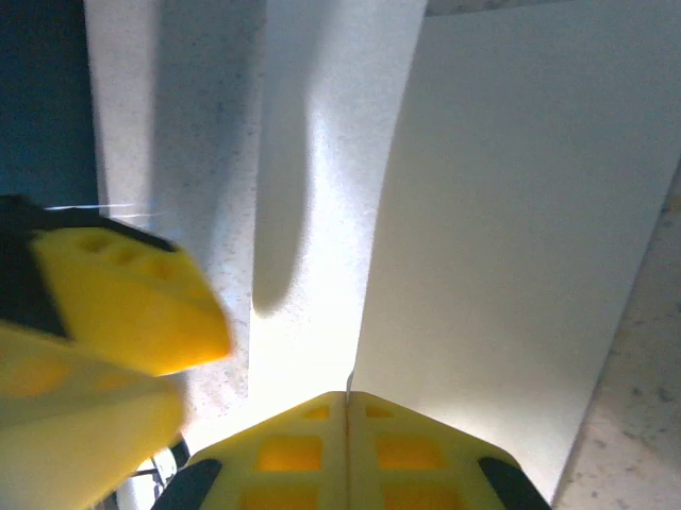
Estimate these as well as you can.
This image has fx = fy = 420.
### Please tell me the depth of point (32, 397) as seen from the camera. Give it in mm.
82 mm

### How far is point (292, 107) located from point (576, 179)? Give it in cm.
11.8 cm

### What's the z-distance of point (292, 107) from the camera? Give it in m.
0.172 m

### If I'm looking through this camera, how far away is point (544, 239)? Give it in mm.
97 mm

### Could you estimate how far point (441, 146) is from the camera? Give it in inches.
4.6 in

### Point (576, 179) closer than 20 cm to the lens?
yes

